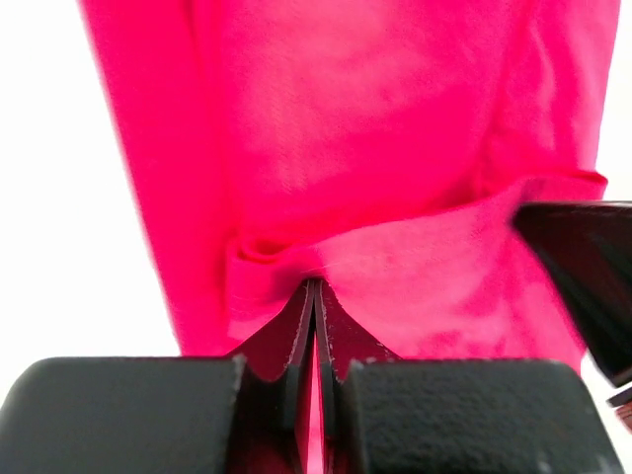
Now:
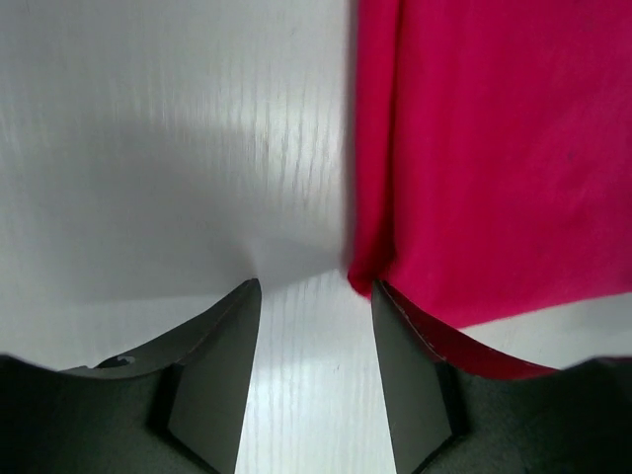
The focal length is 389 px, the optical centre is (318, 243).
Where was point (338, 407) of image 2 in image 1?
out of view
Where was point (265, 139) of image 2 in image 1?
out of view
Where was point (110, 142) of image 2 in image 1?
out of view
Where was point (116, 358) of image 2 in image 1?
on the gripper
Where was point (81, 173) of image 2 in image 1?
out of view
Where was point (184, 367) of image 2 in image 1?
on the gripper
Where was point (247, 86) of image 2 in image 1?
out of view
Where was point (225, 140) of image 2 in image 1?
out of view
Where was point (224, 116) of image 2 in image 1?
out of view
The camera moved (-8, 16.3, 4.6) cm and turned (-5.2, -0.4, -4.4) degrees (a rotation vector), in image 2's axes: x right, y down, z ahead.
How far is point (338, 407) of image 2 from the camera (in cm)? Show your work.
Match in image 1: out of view, so can't triangulate
Estimated depth ≈ 19.2 cm
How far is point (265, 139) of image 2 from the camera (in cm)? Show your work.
Match in image 1: out of view, so can't triangulate
Estimated depth ≈ 13.4 cm
